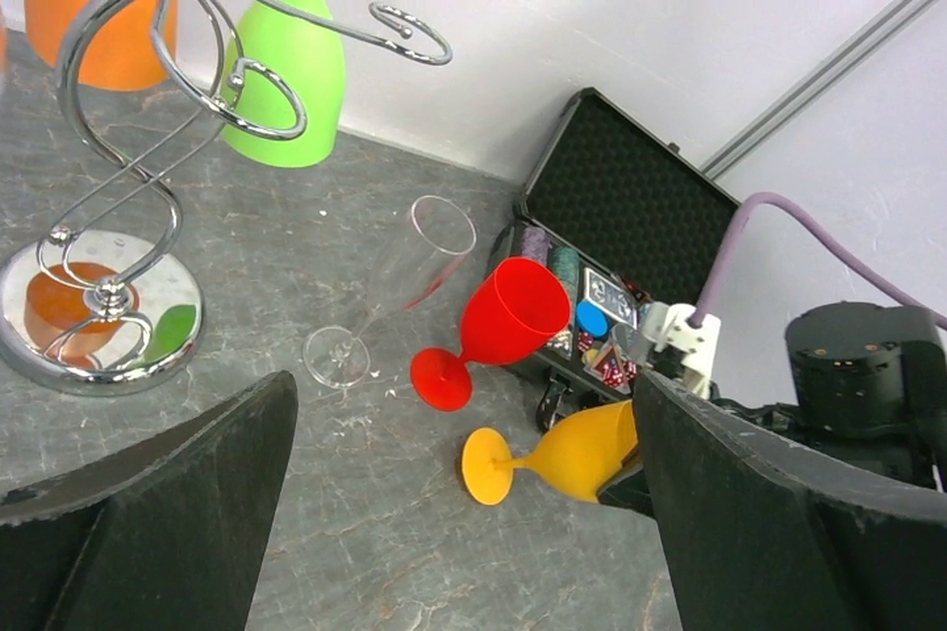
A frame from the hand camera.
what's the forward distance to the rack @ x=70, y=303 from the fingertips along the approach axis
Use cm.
19.8 centimeters.
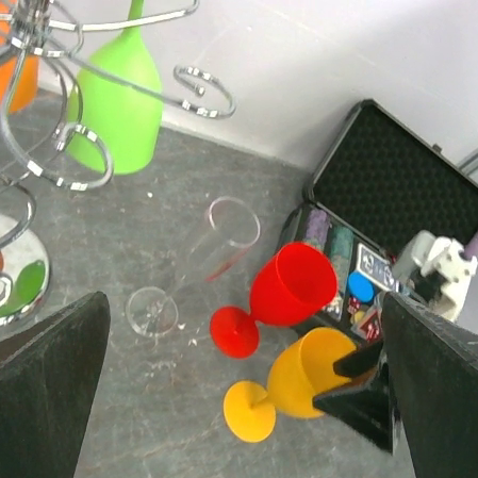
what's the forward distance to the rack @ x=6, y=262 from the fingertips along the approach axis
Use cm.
21.7 centimeters.
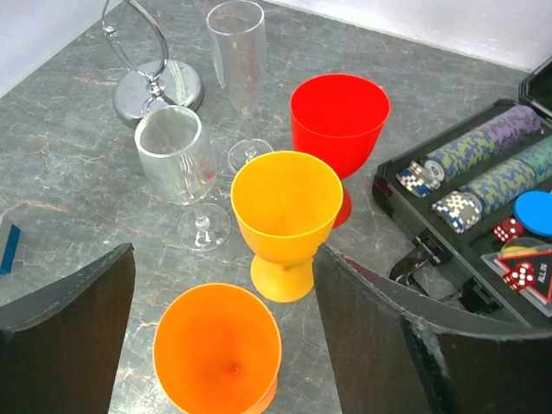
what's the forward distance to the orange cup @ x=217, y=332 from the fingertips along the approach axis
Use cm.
3.3 centimeters.
